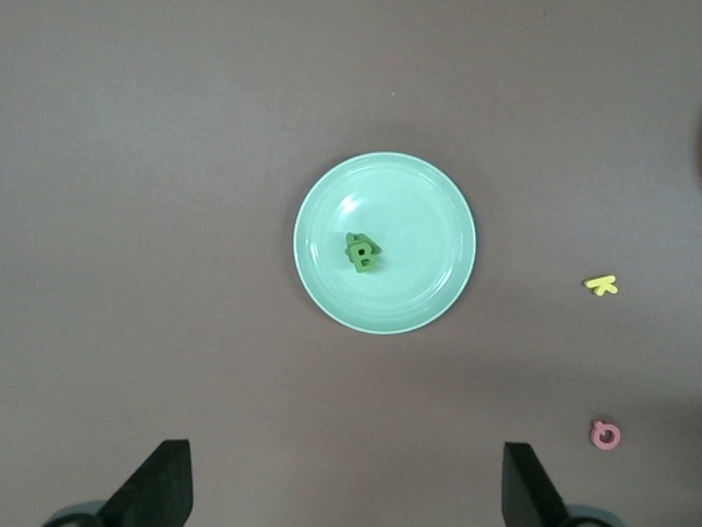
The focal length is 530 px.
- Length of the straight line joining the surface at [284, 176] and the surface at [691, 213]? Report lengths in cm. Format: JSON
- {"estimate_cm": 47.3}
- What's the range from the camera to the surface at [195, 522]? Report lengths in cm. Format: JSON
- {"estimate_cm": 65.0}
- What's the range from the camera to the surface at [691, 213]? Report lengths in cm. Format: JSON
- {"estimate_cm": 59.3}
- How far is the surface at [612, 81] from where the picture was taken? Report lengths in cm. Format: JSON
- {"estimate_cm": 58.1}
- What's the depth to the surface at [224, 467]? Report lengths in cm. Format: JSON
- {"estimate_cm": 64.1}
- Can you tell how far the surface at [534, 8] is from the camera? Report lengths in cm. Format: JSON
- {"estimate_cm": 57.6}
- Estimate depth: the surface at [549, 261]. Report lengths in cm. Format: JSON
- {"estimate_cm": 60.3}
